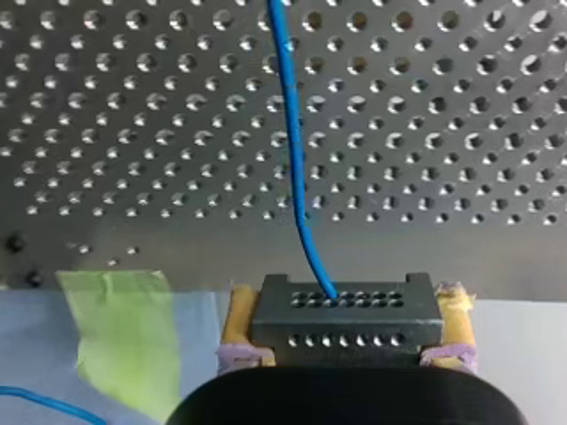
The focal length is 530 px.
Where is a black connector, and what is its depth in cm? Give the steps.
Pixel: (346, 323)
Endpoints: (252, 318), (440, 318)
Size in pixels = 440 - 252 = 188 px
Actual size ≈ 3.9 cm
Distance from the camera = focal length · actual size / size in pixels = 530 · 3.9 / 188 = 11.0 cm
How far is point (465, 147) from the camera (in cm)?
27.5
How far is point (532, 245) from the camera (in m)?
0.314
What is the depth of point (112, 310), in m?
0.365
